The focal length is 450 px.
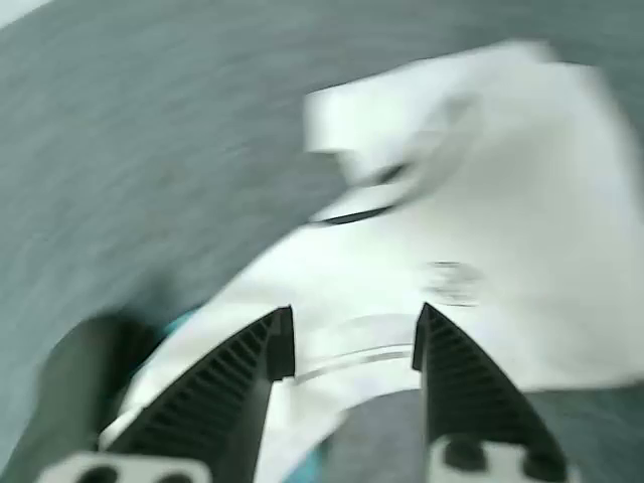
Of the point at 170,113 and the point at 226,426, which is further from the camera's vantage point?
the point at 170,113

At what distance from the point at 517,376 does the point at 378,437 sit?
0.275 feet

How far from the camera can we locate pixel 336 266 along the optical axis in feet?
0.914

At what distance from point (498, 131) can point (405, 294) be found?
0.109 m

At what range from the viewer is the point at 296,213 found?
29.0 cm

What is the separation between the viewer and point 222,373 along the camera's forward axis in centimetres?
10.2

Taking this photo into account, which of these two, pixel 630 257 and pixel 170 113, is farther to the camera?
pixel 170 113

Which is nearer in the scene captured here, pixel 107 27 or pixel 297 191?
pixel 297 191

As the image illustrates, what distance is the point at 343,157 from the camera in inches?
11.29

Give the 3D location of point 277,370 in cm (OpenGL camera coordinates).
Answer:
(-1.2, -3.4, -12.1)

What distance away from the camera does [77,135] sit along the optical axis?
1.121 ft

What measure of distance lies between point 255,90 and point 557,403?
0.861ft

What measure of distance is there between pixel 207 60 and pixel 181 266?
0.146 m

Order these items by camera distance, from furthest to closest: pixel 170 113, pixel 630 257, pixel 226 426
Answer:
pixel 170 113, pixel 630 257, pixel 226 426

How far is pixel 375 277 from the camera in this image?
0.891 feet

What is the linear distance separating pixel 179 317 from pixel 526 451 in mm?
257

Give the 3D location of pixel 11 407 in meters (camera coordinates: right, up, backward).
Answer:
(-0.223, -0.118, -0.327)

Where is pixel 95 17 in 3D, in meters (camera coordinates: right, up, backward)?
(-0.175, 0.175, -0.353)

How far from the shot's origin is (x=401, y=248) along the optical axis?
270 millimetres

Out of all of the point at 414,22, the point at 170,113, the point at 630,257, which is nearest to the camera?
the point at 630,257

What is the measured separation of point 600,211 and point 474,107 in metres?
0.090

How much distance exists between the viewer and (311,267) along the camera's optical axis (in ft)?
0.926

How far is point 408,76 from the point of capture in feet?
0.929
